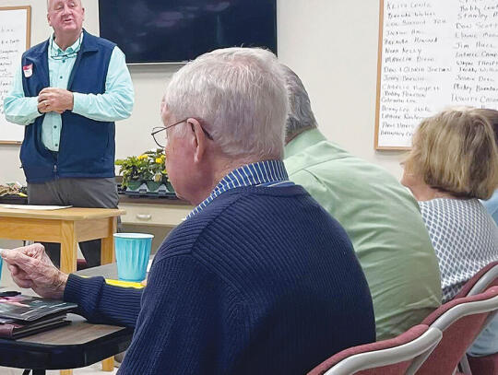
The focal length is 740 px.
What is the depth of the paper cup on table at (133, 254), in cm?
180.9
